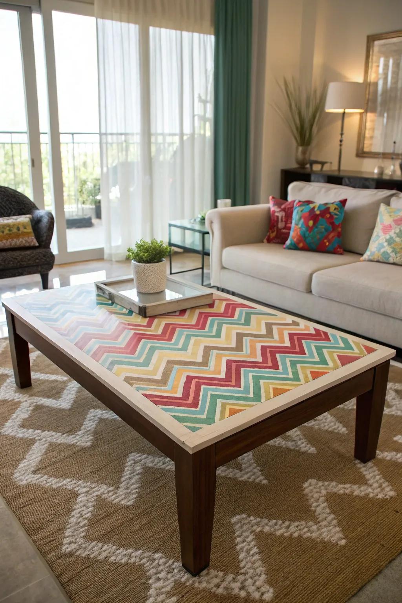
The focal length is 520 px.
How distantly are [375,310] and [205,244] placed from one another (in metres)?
1.72

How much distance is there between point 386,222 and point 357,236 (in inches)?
13.4

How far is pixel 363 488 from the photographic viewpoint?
179cm

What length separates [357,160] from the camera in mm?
5215

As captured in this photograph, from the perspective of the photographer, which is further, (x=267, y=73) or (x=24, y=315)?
(x=267, y=73)

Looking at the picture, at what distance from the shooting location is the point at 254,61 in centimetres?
529

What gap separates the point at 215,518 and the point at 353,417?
2.87 ft

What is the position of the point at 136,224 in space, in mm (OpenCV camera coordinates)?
(-624, -742, 4984)

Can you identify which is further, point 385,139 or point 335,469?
point 385,139

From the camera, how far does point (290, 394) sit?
59.7 inches

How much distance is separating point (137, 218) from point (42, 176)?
942 mm

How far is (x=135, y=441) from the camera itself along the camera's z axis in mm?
2055

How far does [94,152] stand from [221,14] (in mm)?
1796

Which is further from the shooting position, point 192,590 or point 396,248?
point 396,248

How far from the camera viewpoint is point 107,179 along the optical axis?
468cm

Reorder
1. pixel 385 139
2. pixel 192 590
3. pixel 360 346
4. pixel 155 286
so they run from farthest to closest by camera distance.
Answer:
pixel 385 139 → pixel 155 286 → pixel 360 346 → pixel 192 590

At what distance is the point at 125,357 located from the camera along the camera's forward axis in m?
1.78

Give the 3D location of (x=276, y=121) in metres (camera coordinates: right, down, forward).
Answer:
(0.79, -1.90, 5.43)

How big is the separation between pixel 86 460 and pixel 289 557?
2.71ft

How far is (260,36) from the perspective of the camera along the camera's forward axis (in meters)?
5.18

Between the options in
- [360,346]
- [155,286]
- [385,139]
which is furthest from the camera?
[385,139]

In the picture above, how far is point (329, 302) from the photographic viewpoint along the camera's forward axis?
9.75 ft

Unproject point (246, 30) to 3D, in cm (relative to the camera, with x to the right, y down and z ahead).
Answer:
(44, -266, 505)
